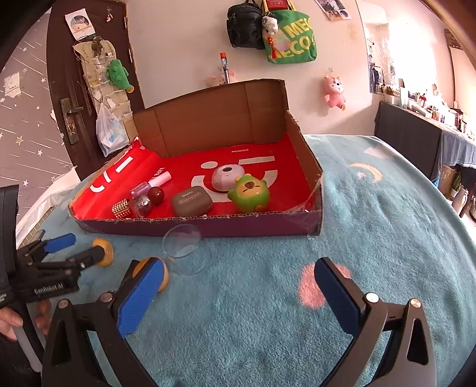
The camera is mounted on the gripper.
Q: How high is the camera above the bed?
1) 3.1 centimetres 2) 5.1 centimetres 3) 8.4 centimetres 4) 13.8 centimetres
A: 4
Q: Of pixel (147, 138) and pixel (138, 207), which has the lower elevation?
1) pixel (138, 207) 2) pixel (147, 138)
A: 1
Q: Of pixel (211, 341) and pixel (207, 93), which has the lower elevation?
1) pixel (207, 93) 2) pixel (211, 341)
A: 2
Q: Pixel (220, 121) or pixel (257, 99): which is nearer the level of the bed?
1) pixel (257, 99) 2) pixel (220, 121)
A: 2
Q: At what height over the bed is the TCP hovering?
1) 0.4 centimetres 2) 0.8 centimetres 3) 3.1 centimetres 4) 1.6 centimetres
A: 3
